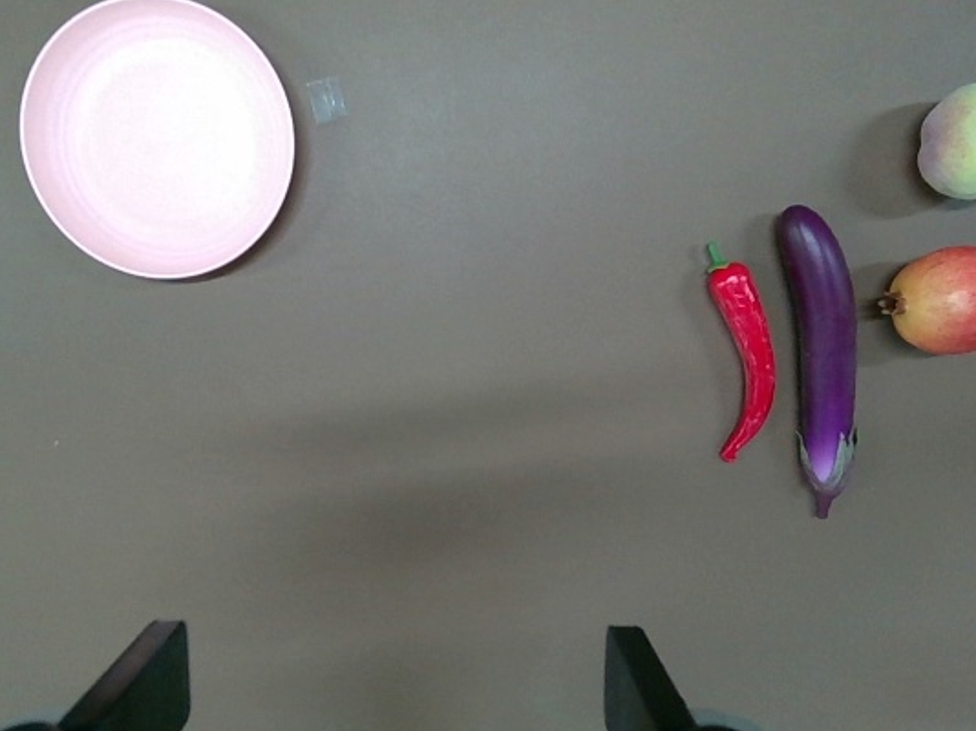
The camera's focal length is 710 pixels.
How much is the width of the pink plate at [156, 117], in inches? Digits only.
7.8
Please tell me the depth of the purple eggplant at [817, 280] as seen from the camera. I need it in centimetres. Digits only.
51.8
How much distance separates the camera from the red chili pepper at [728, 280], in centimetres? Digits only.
53.2
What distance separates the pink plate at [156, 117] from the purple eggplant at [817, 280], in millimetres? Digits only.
502
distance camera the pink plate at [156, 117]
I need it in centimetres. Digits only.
51.9
